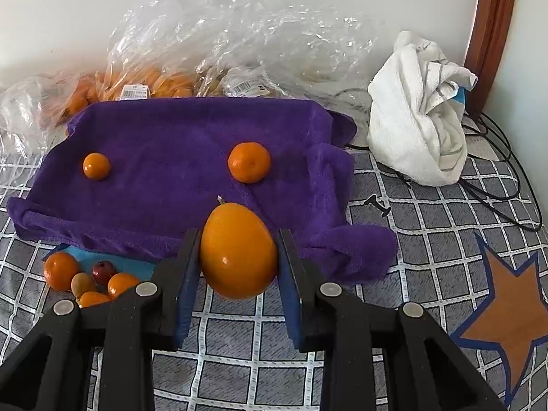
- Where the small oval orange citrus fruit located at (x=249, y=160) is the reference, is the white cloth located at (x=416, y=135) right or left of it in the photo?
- Right.
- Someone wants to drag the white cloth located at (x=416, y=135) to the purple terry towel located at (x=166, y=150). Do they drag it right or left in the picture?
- Left.
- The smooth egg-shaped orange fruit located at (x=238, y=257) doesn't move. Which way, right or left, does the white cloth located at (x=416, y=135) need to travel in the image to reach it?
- Left.
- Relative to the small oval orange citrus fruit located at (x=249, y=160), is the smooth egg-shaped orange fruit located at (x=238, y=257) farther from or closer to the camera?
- Closer.
